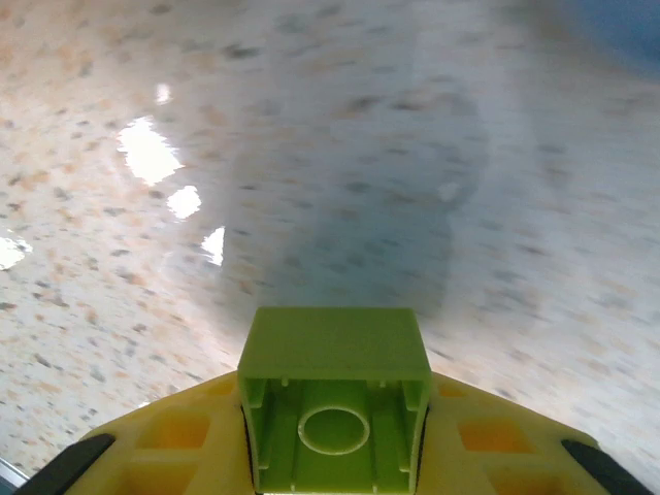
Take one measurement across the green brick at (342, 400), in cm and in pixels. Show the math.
True size ≈ 3.3 cm
Opposite edges: (241, 400), (427, 400)
Size in the image = 427 - 241 = 186 px
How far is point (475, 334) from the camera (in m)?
0.10
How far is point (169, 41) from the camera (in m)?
0.08
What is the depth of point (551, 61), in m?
0.08
